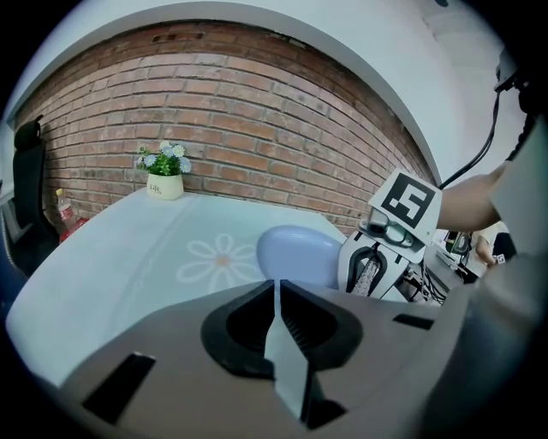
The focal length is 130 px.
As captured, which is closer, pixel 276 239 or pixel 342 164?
pixel 276 239

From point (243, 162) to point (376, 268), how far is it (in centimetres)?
48.3

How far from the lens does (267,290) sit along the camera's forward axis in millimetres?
91

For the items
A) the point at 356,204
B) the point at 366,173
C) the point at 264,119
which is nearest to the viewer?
the point at 264,119

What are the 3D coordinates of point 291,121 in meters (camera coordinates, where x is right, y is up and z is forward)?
(0.065, 0.363, 0.415)

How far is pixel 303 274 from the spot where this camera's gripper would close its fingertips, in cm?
14.6

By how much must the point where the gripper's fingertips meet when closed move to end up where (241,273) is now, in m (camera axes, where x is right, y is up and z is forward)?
(-0.064, -0.040, 0.096)

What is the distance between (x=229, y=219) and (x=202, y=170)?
24.0 centimetres

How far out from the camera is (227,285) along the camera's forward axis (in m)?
0.179

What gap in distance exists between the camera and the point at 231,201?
1.537ft

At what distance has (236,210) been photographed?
1.358 ft

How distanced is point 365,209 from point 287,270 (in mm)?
755

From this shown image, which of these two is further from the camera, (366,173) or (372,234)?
(366,173)

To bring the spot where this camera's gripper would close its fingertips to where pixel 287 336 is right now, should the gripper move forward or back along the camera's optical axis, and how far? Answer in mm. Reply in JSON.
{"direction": "forward", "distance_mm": 23}

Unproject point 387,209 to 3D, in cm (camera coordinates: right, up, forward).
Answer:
(13.9, 1.1, 12.9)

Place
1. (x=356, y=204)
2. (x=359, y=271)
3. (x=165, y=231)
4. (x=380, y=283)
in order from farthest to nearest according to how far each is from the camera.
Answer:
(x=356, y=204) > (x=165, y=231) > (x=359, y=271) > (x=380, y=283)

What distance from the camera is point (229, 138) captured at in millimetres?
399

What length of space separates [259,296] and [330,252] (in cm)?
28.3

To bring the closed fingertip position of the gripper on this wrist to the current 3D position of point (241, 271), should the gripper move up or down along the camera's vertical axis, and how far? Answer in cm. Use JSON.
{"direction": "down", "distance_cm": 3.7}

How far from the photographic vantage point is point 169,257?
18.3 centimetres

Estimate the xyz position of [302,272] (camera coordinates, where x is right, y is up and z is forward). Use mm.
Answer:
(57, -106, 242)

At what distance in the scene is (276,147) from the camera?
1.484 ft

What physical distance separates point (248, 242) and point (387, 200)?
0.264 m

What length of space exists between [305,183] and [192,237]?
474mm

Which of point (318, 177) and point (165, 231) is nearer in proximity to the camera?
point (165, 231)

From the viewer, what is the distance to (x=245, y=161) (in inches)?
17.74

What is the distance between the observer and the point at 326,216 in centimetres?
66.8
